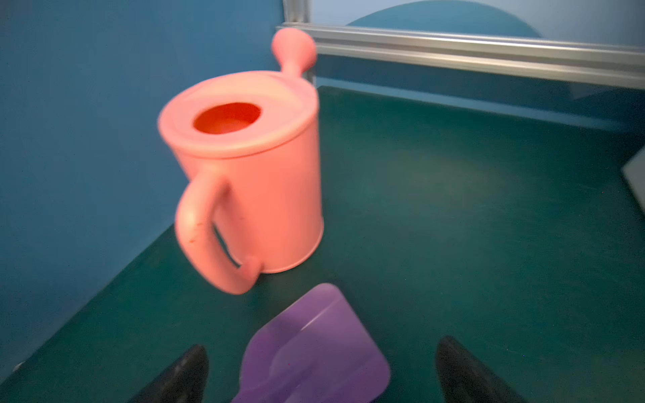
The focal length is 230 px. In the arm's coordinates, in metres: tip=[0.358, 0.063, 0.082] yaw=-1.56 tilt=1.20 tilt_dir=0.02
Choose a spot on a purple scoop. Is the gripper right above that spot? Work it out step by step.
Purple scoop: pixel (314, 358)
Spot straight below the gripper: (317, 376)
Offset right in the picture ≈ -0.002 m
Offset up in the picture ≈ 0.009 m
Picture right, in the arm's axes = (cos(yaw), sin(yaw)) = (cos(-1.56), sin(-1.56)) = (0.011, -1.000)
Picture up, in the arm's axes = (-sin(yaw), cos(yaw)) = (1.000, 0.011)
Move = offset right * picture right + offset up * picture up = -0.002 * (0.011, -1.000) + 0.009 * (1.000, 0.011) = (0.009, 0.002) m
New position = tip + move = (0.358, 0.063) + (0.009, 0.002) = (0.367, 0.065) m
Length of the move = sqrt(0.009^2 + 0.002^2) = 0.009 m
Lined up (within 0.02 m)? 0.009 < 0.02, so yes
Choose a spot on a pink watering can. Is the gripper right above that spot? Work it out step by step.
Pink watering can: pixel (222, 109)
Spot straight below the gripper: (317, 376)
Offset right in the picture ≈ -0.057 m
Offset up in the picture ≈ 0.119 m
Picture right, in the arm's axes = (cos(yaw), sin(yaw)) = (cos(-1.56), sin(-1.56)) = (0.011, -1.000)
Picture up, in the arm's axes = (-sin(yaw), cos(yaw)) = (1.000, 0.011)
Move = offset right * picture right + offset up * picture up = -0.057 * (0.011, -1.000) + 0.119 * (1.000, 0.011) = (0.118, 0.058) m
New position = tip + move = (0.358, 0.063) + (0.118, 0.058) = (0.476, 0.121) m
Length of the move = sqrt(0.118^2 + 0.058^2) = 0.131 m
Lined up (within 0.02 m)? 0.131 >= 0.02, so no
